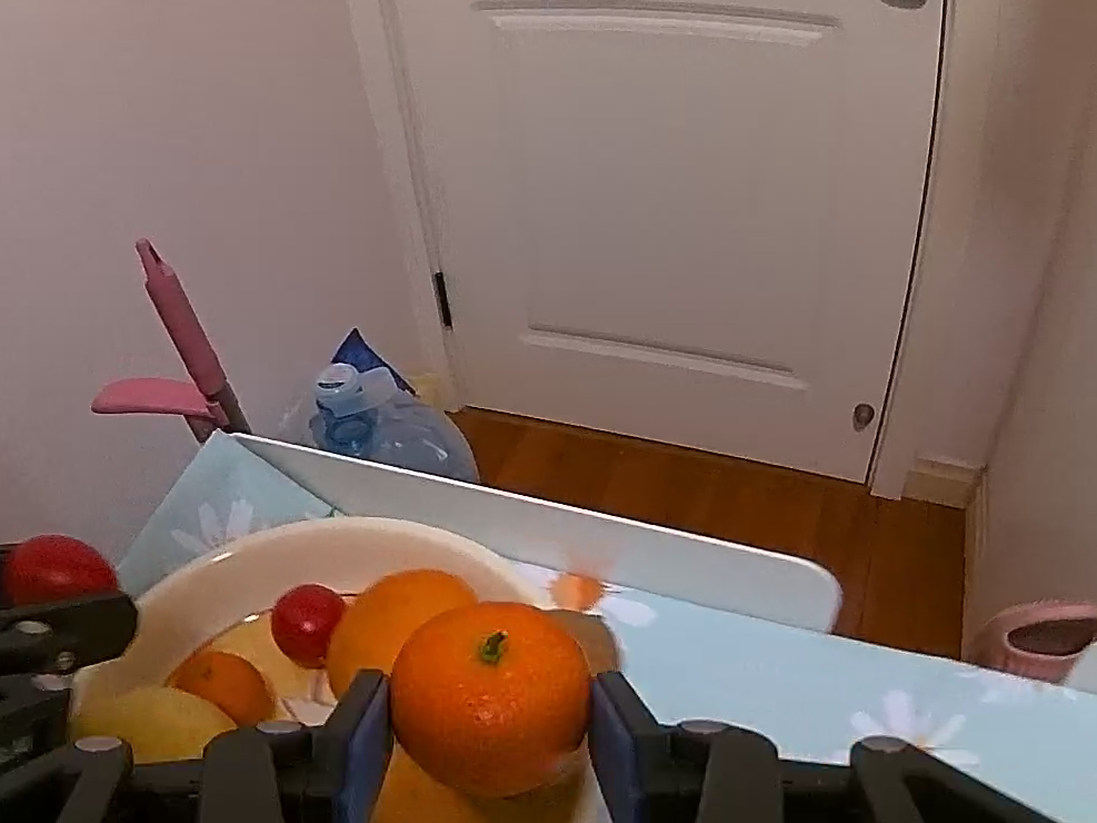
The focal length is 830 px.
Prompt: If the stemmed orange mandarin seen at column 490, row 713 were knocked directly away from the small red cherry tomato seen at column 306, row 623, would it slide toward the left or right edge of the picture?
Response: Right.

Prompt: If the gripper traveled in a straight line from the camera to each object, which trip would be shorter, the stemmed orange mandarin seen at column 490, row 713 or the small red cherry tomato seen at column 306, row 623?
Response: The stemmed orange mandarin.

Prompt: Suppose the small red cherry tomato seen at column 306, row 623 was accidentally set down in the stemmed orange mandarin seen at column 490, row 713's spot. To return it, should it go right or left in this view?
Response: Left.

Prompt: Were the round cream ceramic bowl seen at column 238, row 559 exchanged with an item placed at the very middle of the picture, in which direction, right or left, would the item be carried?
Response: Left.

